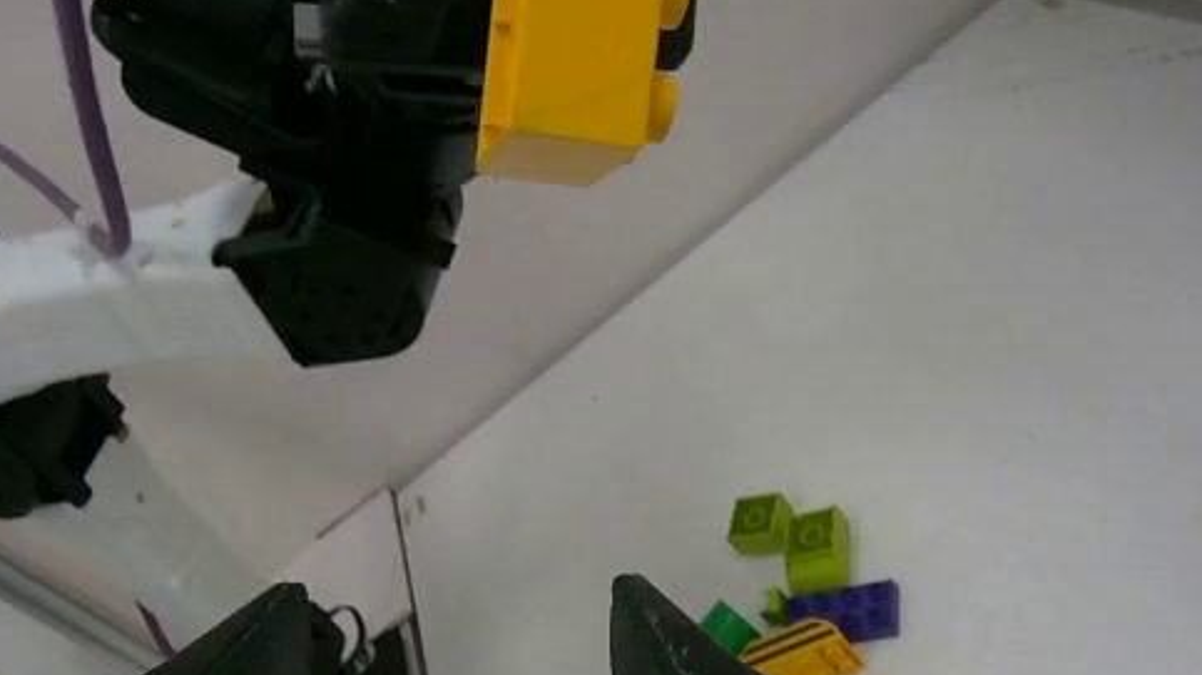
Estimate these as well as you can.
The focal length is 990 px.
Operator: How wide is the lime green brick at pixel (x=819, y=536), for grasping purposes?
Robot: 34 millimetres
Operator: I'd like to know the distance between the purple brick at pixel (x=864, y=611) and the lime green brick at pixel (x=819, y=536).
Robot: 54 millimetres
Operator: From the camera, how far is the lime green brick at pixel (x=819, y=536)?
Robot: 564 millimetres
